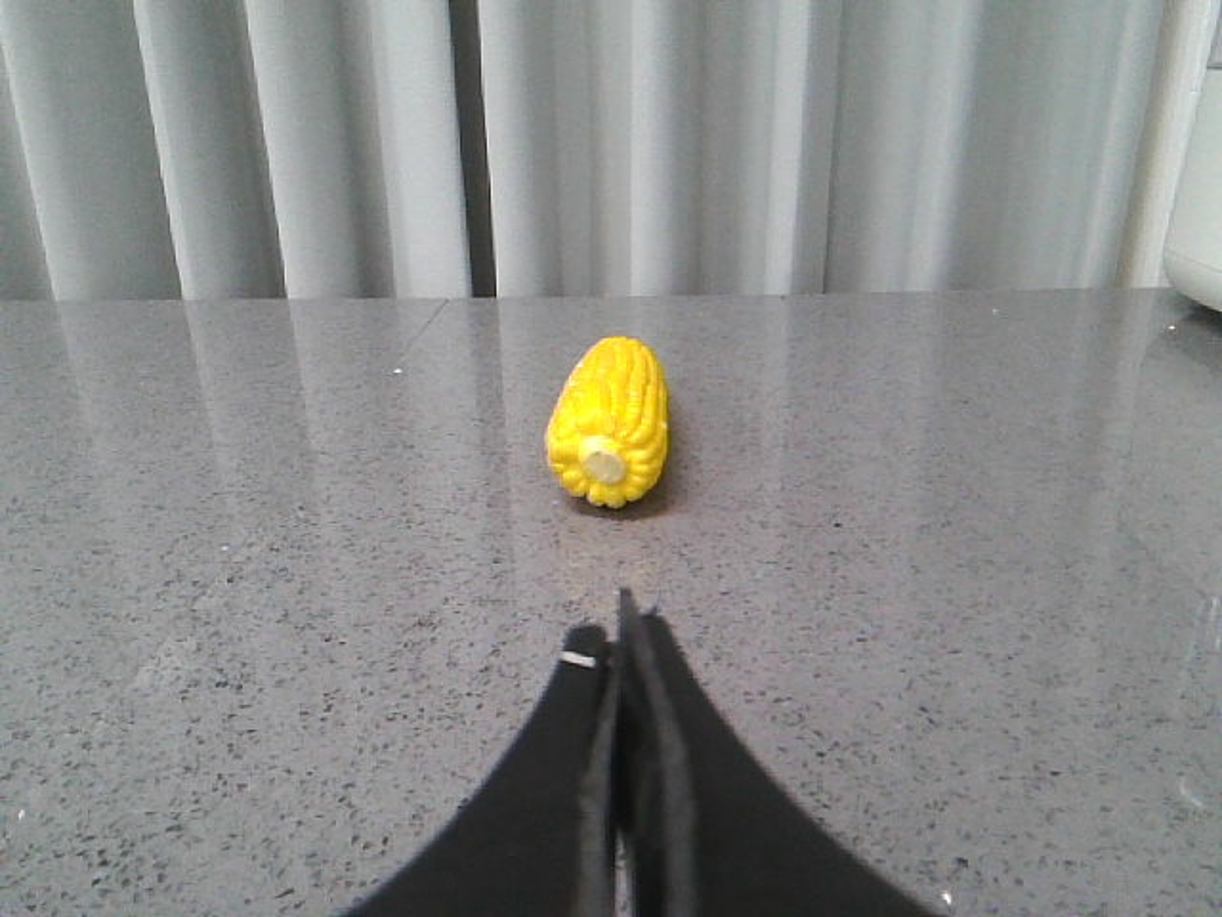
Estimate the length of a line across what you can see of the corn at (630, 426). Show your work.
Actual size ~ 5.1 cm
Edge pixels: (557, 402), (671, 440)
Size in pixels = sqrt((671 - 557)**2 + (440 - 402)**2) = 120 px
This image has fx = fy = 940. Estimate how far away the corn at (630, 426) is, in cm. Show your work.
Depth = focal length * actual size / size in pixels = 940 * 5.1 / 120 = 40.0 cm
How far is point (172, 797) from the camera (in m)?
0.244
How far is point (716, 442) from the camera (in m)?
0.469
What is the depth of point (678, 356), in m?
0.610
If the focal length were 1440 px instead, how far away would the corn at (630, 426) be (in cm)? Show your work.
Depth = focal length * actual size / size in pixels = 1440 * 5.1 / 120 = 61.2 cm
